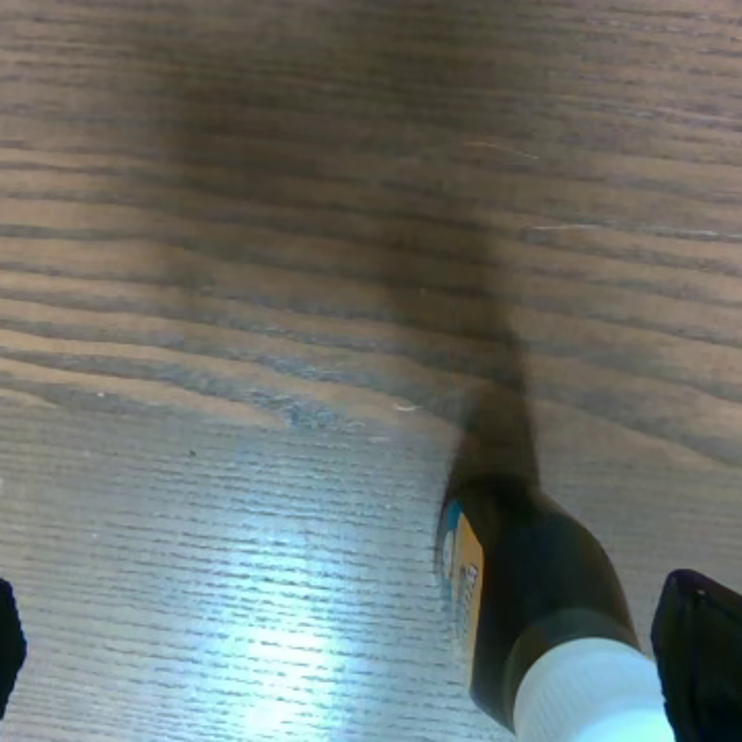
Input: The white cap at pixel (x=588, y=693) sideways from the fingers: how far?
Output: 4.2 centimeters to the right
